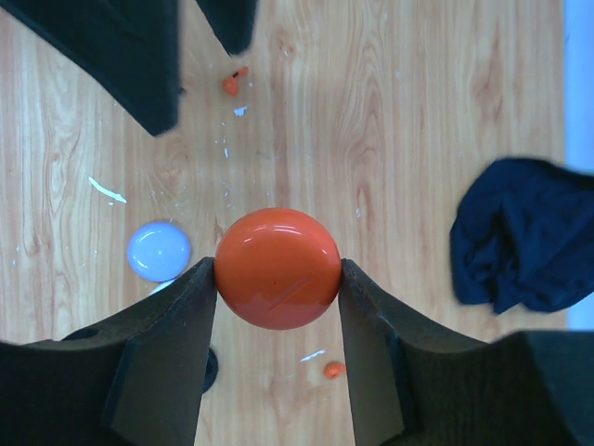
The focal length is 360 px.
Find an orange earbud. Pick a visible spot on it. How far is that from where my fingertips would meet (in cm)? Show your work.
Where the fingertips would meet: pixel (278, 268), depth ~ 14.9 cm
Orange earbud: pixel (232, 83), depth ~ 32.6 cm
Ahead = object depth - fingertip depth = 32.6 - 14.9 = 17.7 cm
Right of the fingertips ~ -4.9 cm
Down from the fingertips ~ -14.4 cm
Distance = sqrt(ahead**2 + right**2 + down**2) = sqrt(17.7**2 + (-4.9)**2 + (-14.4)**2) = 23.3 cm
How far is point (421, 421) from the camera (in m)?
0.063
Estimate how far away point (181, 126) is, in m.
0.321
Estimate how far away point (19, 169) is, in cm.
27.6
